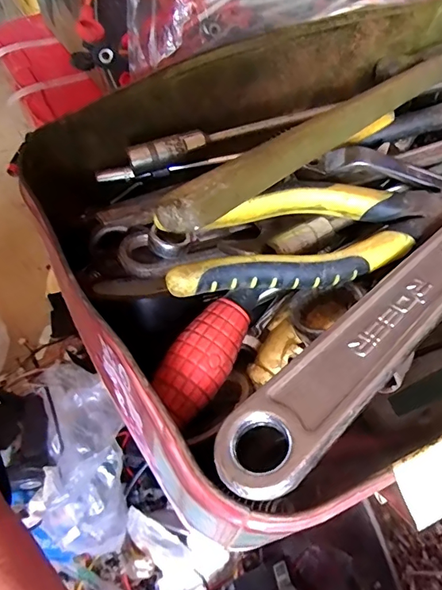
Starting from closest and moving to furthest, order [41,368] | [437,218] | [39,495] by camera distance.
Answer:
[437,218] → [39,495] → [41,368]

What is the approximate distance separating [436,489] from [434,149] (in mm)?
200

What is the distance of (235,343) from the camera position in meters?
0.210

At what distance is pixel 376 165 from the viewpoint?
244mm

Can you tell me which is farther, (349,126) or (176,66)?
(176,66)

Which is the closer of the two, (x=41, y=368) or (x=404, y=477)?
(x=404, y=477)

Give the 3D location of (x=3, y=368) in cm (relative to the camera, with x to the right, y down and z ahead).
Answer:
(-37.5, 12.3, 80.8)

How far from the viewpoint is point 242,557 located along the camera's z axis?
603 millimetres

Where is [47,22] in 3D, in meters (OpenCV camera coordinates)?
(-0.184, -0.291, 0.459)

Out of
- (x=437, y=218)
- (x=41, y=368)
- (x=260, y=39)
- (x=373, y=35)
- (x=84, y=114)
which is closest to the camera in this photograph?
(x=437, y=218)

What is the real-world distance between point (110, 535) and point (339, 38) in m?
0.600

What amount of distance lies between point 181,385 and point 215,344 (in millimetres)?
23

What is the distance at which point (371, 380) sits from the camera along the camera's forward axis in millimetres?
161

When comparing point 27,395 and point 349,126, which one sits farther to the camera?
point 27,395

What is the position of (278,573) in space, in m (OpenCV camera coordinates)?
(0.069, 0.321, 0.553)

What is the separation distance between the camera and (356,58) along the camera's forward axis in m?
0.368

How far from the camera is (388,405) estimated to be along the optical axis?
0.667 feet

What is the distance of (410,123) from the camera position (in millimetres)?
284

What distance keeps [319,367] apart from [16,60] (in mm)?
445

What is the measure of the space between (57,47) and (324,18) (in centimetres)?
28.0

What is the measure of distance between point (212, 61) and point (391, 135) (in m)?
0.135

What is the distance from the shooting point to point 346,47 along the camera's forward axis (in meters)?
0.351

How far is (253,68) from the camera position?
32.5 cm
